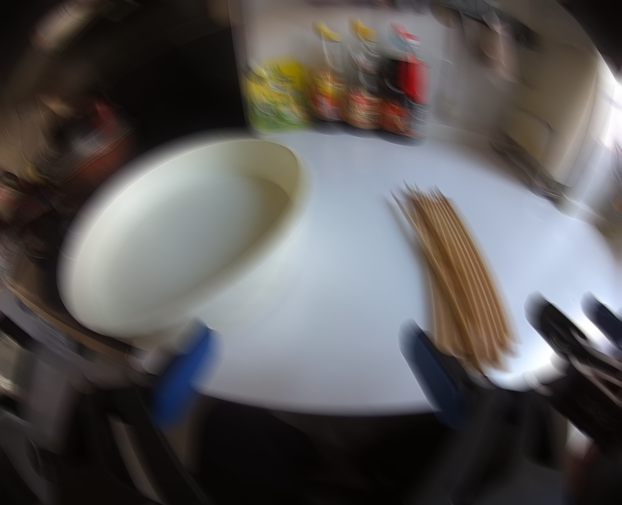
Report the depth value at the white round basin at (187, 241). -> 23.7 cm
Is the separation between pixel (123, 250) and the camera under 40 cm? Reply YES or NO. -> YES
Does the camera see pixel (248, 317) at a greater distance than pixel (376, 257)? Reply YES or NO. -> NO
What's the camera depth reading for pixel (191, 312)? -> 12.4 cm
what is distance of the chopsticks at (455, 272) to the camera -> 21.8 cm
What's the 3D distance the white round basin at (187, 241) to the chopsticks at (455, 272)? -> 29.1 cm
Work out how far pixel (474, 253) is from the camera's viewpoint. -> 23.8 cm
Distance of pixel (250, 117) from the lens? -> 46.1 cm
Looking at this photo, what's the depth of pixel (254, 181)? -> 30.3 cm
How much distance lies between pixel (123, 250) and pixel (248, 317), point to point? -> 20.5 cm
